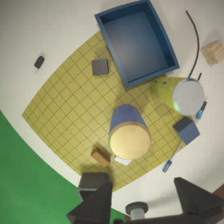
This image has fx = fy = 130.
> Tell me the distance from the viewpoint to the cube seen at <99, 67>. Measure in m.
approximately 0.241 meters
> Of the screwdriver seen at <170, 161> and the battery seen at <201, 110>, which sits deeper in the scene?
the screwdriver
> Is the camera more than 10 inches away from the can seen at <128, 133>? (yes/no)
no
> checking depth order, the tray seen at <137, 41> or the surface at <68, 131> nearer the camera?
the tray seen at <137, 41>
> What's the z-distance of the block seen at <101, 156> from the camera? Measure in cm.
approximately 30.4 centimeters
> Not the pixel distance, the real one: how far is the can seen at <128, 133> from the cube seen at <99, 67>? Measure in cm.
approximately 14.2 centimeters
